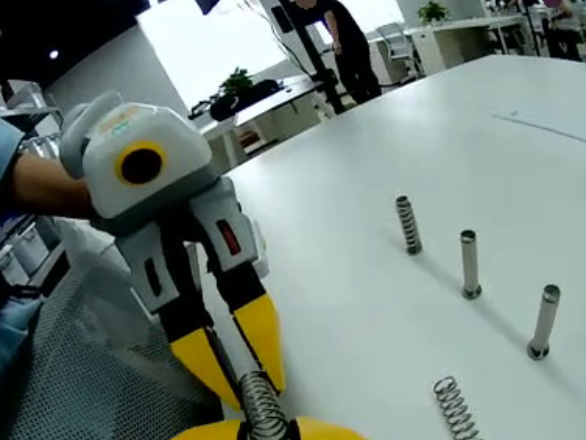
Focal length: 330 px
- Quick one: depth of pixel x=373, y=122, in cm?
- It's about 71.1 centimeters away.
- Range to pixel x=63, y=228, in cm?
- It's roughly 86.6 centimeters from the lens.
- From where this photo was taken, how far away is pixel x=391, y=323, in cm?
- Approximately 24.6 centimeters.
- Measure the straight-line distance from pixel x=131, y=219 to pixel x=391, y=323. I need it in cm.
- About 20.6 centimeters, straight-line.
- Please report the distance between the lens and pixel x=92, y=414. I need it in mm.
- It's 180 millimeters away.
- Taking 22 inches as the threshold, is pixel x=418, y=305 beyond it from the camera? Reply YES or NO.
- NO.
